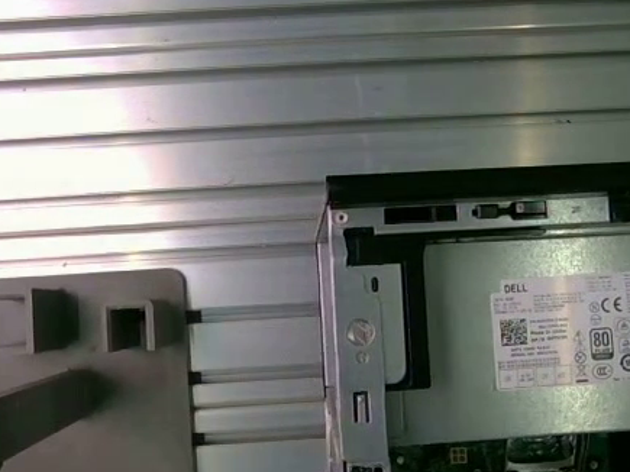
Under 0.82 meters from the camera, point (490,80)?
Yep
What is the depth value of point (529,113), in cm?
39.1 centimeters
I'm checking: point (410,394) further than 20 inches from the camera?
Nope
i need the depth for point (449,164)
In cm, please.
38.6 centimeters
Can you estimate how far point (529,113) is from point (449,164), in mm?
65 millimeters
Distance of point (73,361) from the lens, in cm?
36.2 centimeters
